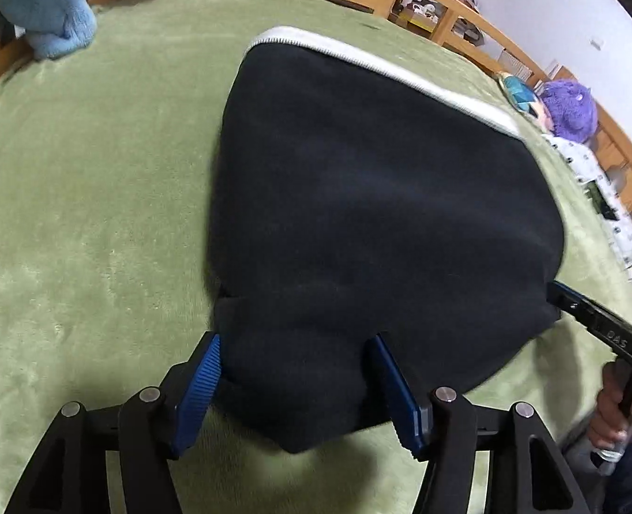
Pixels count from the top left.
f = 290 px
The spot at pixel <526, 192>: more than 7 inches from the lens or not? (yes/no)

yes

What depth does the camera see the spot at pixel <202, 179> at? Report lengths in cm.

18.2

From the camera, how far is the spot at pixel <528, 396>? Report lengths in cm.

17.6

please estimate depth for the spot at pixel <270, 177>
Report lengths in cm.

14.4

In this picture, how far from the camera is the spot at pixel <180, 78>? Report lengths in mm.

245

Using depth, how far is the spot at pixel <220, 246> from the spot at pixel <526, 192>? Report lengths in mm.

280

